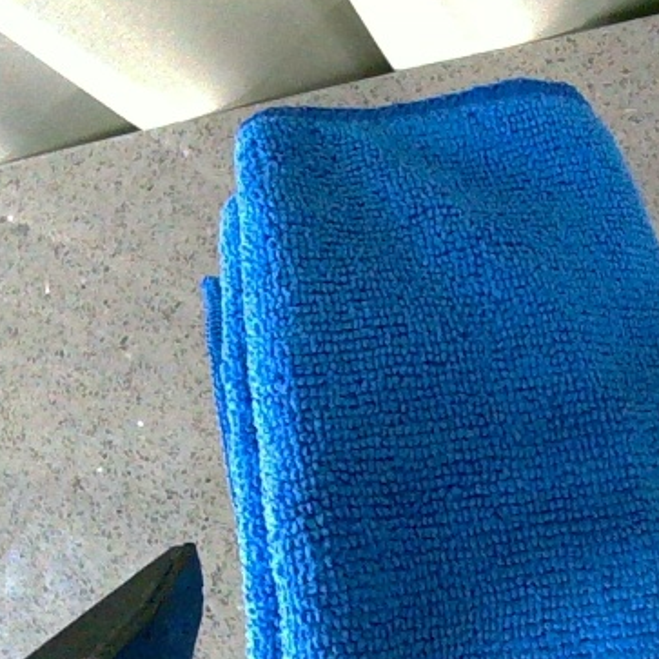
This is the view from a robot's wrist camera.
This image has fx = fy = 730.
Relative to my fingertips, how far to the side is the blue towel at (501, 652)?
right by 5 mm
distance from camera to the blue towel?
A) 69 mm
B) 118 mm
B
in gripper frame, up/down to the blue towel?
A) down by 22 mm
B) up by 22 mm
A
